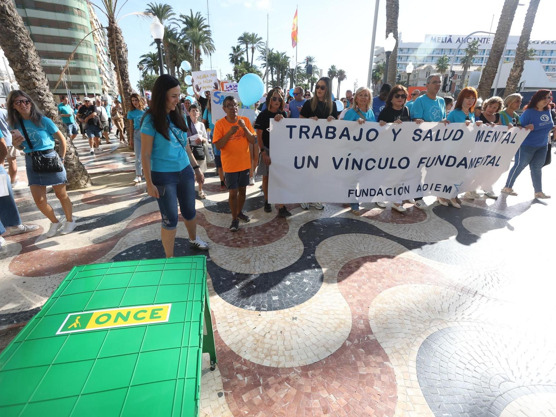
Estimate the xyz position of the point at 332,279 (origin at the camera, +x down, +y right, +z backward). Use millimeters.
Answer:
(712, 540, -2754)

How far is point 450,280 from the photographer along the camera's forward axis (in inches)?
108

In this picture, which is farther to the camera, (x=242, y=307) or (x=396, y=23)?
(x=396, y=23)

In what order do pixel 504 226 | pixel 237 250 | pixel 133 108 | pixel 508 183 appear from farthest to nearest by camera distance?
pixel 133 108 > pixel 508 183 > pixel 504 226 > pixel 237 250

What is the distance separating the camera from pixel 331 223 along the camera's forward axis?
4004mm

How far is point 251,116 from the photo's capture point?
6579 mm

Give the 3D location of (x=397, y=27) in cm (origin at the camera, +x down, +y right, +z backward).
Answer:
(-741, 490, -1132)

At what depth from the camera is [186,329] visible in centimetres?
108

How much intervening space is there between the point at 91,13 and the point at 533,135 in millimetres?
66074

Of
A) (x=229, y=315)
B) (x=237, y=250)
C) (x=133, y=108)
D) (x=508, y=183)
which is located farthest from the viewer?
(x=133, y=108)

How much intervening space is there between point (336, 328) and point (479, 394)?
0.92 metres

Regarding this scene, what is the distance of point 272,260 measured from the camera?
3066 mm

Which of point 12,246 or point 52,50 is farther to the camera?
point 52,50

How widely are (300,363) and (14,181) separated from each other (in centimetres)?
729

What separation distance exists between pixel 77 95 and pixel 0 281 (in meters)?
55.8

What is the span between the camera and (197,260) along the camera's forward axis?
62.4 inches

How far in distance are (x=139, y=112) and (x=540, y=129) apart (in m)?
7.17

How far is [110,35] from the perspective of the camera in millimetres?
8836

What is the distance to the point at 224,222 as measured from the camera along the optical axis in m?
4.09

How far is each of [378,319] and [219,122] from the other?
2.78 m

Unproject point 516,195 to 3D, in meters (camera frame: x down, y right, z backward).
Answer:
(-0.24, 4.48, -5.20)

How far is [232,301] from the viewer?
8.04ft

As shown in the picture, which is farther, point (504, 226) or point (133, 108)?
point (133, 108)
